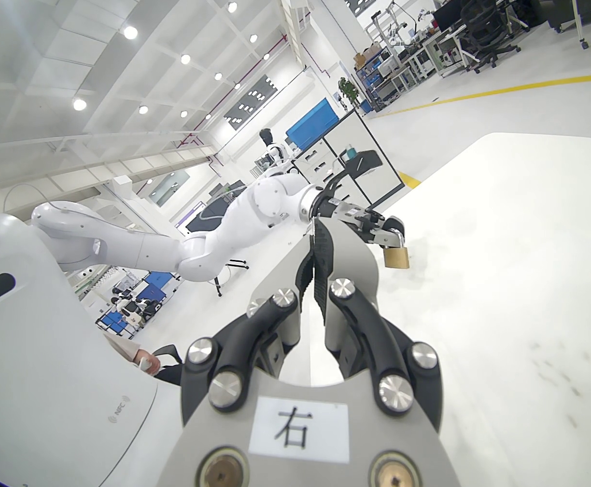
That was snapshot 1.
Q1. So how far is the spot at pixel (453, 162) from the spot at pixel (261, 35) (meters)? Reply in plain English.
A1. Close to 6.83 metres.

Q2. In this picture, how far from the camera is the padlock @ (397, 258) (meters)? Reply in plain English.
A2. Close to 0.39 metres.

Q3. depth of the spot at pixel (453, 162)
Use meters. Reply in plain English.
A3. Its depth is about 0.54 metres.

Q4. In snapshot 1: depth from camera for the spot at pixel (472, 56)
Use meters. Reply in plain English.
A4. 3.32 metres from the camera.

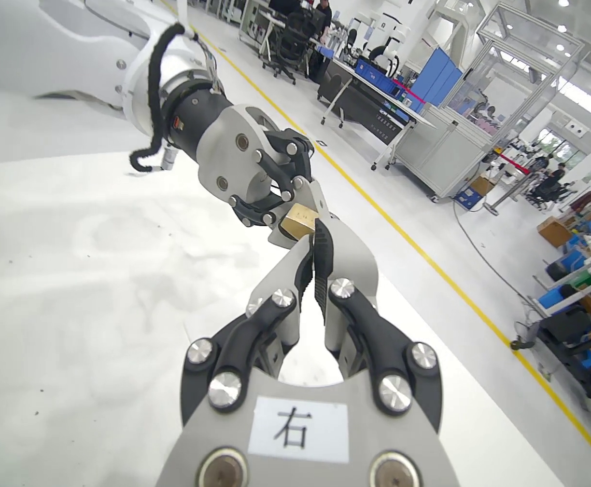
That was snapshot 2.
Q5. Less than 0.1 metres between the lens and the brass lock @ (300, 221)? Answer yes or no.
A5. no

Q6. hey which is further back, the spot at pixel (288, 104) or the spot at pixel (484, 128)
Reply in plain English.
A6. the spot at pixel (288, 104)

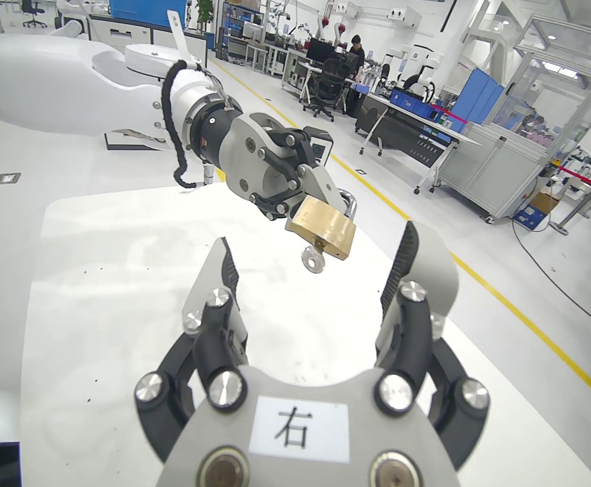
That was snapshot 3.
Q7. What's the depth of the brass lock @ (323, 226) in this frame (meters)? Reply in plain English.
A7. 0.16 metres.

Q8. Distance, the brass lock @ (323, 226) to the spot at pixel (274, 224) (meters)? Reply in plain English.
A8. Around 0.35 metres, point to point.

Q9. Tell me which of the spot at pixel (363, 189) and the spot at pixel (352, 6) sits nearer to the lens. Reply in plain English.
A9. The spot at pixel (363, 189) is in front.

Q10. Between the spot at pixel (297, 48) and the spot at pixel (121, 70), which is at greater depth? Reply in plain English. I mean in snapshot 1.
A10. The farther one is the spot at pixel (297, 48).

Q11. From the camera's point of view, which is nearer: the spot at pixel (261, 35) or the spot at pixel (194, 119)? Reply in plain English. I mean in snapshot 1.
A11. the spot at pixel (261, 35)

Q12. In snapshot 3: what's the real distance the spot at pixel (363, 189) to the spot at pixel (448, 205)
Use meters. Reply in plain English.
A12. My estimate is 1.16 metres.

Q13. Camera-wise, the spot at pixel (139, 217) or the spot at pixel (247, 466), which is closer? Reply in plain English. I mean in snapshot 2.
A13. Should be the spot at pixel (247, 466).

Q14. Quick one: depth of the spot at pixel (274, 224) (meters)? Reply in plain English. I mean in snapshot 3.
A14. I'd say 0.50 metres.

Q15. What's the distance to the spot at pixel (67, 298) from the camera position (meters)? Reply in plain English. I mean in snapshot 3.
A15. 0.31 metres.

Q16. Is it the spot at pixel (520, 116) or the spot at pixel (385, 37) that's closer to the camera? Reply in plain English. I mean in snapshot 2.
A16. The spot at pixel (520, 116), I think.

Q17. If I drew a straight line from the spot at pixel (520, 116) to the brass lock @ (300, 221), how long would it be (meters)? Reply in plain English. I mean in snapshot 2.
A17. Looks like 3.45 metres.

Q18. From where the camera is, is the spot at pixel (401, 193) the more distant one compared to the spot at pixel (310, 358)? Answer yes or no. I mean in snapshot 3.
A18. yes

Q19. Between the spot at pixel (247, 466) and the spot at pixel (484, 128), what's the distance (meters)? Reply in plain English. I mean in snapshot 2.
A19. They're about 3.72 metres apart.

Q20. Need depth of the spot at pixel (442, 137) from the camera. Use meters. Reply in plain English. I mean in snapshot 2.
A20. About 2.80 metres.

